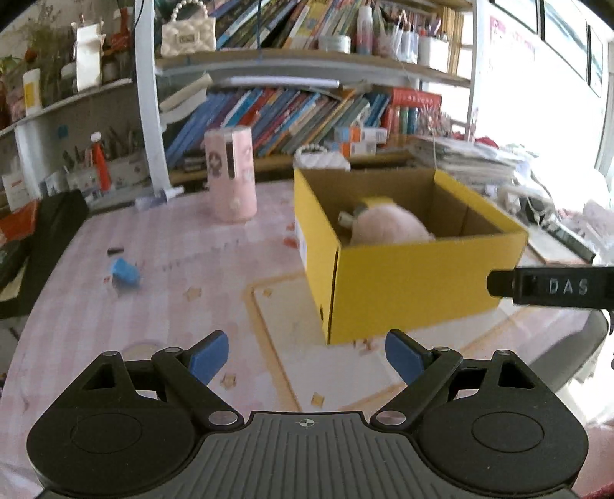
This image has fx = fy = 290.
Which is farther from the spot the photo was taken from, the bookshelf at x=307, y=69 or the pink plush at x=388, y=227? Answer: bookshelf
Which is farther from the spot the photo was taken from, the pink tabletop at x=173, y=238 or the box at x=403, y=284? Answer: pink tabletop
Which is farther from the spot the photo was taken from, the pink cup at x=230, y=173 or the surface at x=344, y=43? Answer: surface at x=344, y=43
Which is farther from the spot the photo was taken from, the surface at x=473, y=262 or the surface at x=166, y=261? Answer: surface at x=166, y=261
